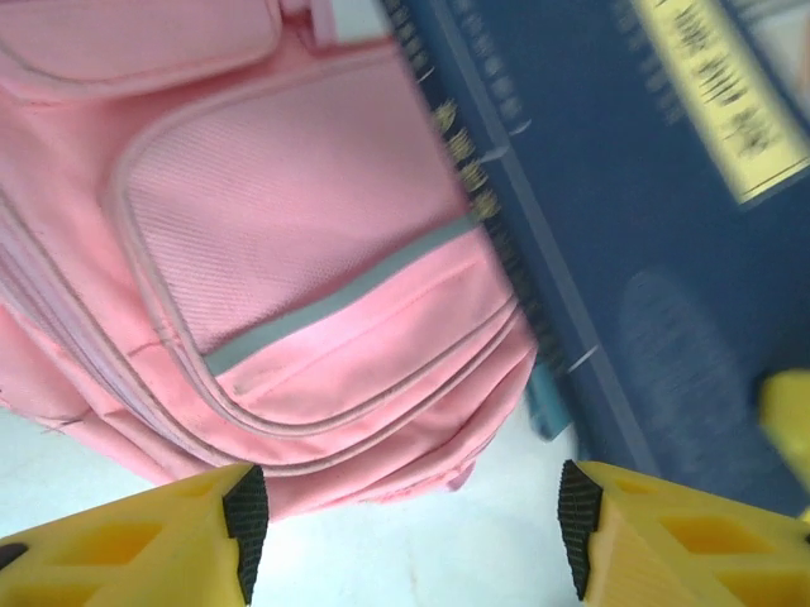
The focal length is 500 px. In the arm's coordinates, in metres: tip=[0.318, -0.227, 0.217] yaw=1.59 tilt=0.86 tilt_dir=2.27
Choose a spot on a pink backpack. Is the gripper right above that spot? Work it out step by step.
Pink backpack: pixel (248, 272)
Where the gripper would land: (180, 398)
Offset right in the picture ~ 0.021 m
Offset up in the picture ~ 0.051 m
Picture right, in the arm's axes = (cos(yaw), sin(yaw)) = (cos(1.59), sin(1.59)) = (-0.019, 1.000)
Picture up, in the arm's axes = (-sin(yaw), cos(yaw)) = (-1.000, -0.019)
Move = offset right * picture right + offset up * picture up = 0.021 * (-0.019, 1.000) + 0.051 * (-1.000, -0.019) = (-0.051, 0.020) m
Goal = tip + move = (0.318, -0.227) + (-0.051, 0.020) = (0.267, -0.207) m
Length of the move = sqrt((-0.051)**2 + 0.020**2) = 0.055 m
Lined up (within 0.02 m)? 0.055 >= 0.02, so no
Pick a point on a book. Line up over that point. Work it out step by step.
Book: pixel (625, 135)
Where the gripper would land: (180, 398)
Offset right in the picture ~ 0.070 m
Offset up in the picture ~ 0.080 m
Picture right, in the arm's axes = (cos(yaw), sin(yaw)) = (cos(1.59), sin(1.59)) = (-0.019, 1.000)
Picture up, in the arm's axes = (-sin(yaw), cos(yaw)) = (-1.000, -0.019)
Move = offset right * picture right + offset up * picture up = 0.070 * (-0.019, 1.000) + 0.080 * (-1.000, -0.019) = (-0.081, 0.068) m
Goal = tip + move = (0.318, -0.227) + (-0.081, 0.068) = (0.237, -0.159) m
Length of the move = sqrt((-0.081)**2 + 0.068**2) = 0.106 m
Lined up already (within 0.02 m)? 0.106 >= 0.02, so no
